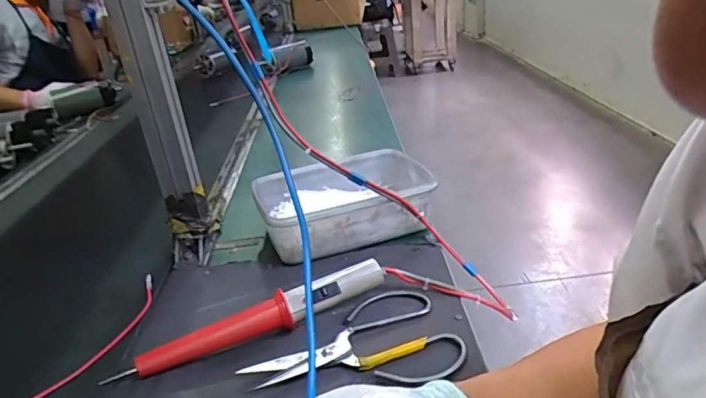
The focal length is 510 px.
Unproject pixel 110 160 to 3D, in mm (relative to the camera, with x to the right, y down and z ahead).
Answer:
(-505, -80, 1057)

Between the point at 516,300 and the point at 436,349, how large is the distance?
1236mm

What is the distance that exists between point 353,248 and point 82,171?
2.137 feet

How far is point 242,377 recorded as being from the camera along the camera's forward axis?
1.504ft

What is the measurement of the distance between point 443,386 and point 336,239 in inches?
13.09

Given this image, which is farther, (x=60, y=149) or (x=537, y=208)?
(x=537, y=208)

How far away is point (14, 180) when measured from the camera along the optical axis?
1038 mm

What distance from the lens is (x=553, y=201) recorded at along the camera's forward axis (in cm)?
225.9

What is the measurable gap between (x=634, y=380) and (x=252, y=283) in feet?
1.426

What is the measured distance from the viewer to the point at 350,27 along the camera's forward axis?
2.455 meters

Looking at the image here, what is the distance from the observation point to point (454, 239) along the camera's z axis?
2148mm

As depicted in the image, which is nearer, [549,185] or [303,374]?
[303,374]

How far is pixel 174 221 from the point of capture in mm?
643

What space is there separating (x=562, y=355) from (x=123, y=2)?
628 mm

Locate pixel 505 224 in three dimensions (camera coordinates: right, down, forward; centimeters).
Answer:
(67.4, 11.3, 224.0)

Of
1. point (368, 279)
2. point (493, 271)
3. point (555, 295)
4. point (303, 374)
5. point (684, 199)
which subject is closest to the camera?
point (684, 199)

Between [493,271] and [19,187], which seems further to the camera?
[493,271]

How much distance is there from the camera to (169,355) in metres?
0.471

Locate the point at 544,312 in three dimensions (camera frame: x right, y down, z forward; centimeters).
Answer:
(58.8, 34.9, 155.6)

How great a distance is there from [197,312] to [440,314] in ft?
0.866

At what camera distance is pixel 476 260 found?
2135 mm

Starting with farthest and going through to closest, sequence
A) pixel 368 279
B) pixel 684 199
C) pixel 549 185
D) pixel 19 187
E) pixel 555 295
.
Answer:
pixel 549 185 → pixel 555 295 → pixel 19 187 → pixel 368 279 → pixel 684 199

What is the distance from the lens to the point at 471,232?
2166 mm
